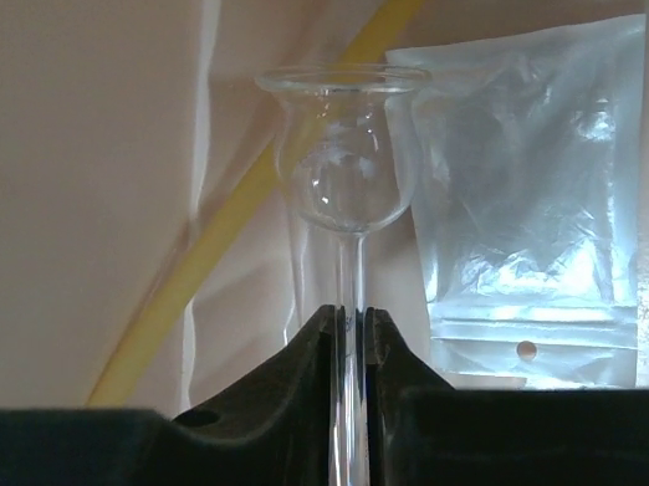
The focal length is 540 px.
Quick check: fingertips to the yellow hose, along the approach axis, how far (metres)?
around 0.050 m
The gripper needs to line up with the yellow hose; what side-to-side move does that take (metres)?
0.006 m right
